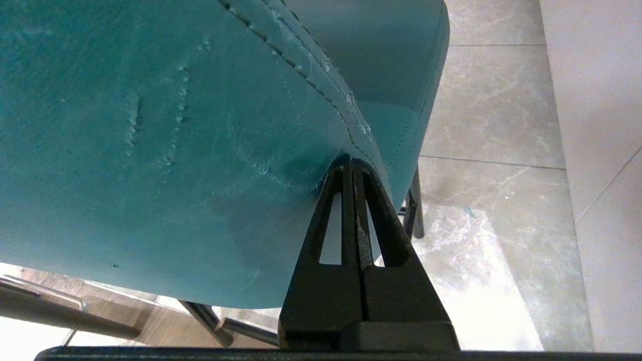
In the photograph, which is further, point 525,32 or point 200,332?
point 525,32

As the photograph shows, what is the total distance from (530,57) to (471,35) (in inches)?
9.69

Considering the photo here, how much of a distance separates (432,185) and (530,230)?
256 mm

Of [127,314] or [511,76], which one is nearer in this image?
[127,314]

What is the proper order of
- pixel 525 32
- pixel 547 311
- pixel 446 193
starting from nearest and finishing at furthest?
pixel 547 311
pixel 446 193
pixel 525 32

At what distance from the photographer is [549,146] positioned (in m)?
0.90

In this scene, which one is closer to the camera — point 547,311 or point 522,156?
point 547,311

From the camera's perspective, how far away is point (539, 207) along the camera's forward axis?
79.5 cm

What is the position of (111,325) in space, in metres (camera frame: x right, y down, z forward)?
(-0.476, 0.326, 0.726)

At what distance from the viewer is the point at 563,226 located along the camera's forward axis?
0.75 metres

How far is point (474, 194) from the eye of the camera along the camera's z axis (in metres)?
0.85

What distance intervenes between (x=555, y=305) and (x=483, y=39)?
3.262 ft

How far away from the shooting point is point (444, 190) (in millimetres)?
878

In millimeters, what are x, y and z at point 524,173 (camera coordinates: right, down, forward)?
(549, -22, 862)

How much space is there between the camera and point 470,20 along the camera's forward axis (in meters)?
1.32

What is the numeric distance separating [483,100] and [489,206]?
0.41m

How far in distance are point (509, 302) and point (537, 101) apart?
66.1cm

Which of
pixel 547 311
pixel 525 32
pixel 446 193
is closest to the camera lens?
pixel 547 311

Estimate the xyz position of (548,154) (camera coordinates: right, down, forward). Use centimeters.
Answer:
(62.8, -7.5, 88.1)

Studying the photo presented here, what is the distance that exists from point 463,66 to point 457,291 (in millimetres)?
830

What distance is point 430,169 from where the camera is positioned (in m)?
0.93

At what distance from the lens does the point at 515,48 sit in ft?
3.83

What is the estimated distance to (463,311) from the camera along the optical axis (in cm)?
68.8
